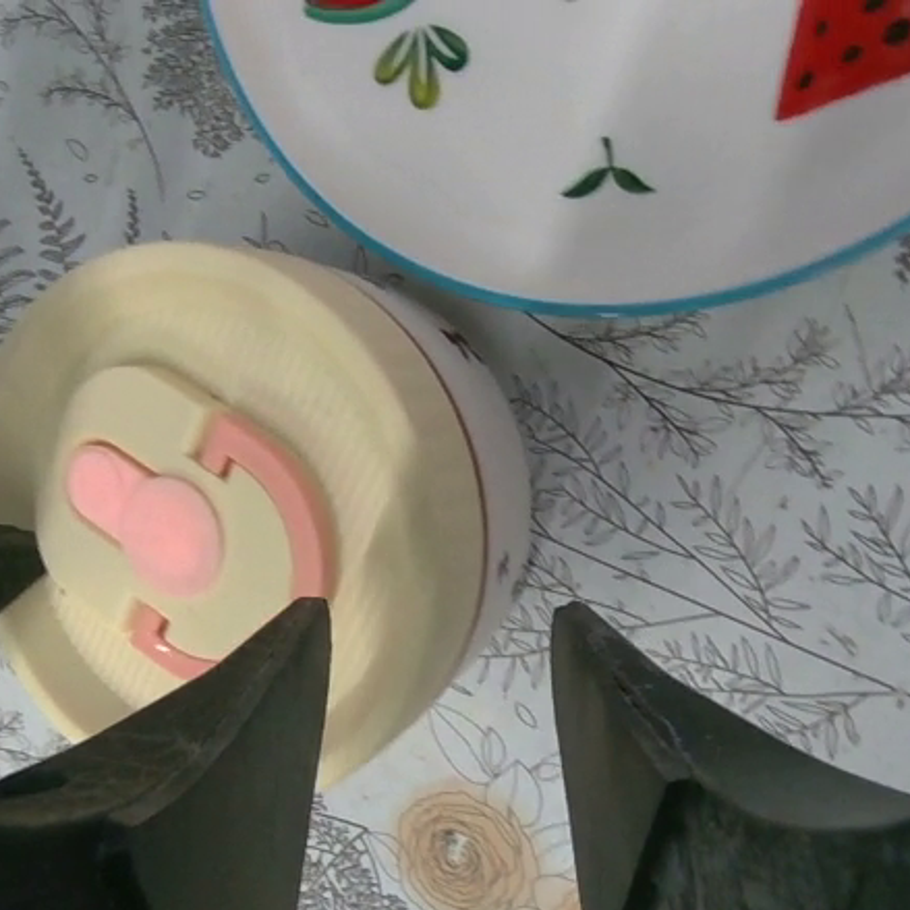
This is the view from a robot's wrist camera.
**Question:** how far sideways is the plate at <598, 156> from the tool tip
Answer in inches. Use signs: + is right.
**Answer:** 1.3

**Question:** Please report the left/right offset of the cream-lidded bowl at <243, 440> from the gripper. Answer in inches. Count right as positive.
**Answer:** -1.4

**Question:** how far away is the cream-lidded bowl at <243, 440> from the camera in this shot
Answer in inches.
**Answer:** 6.6

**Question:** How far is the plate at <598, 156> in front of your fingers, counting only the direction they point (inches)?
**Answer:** 3.8

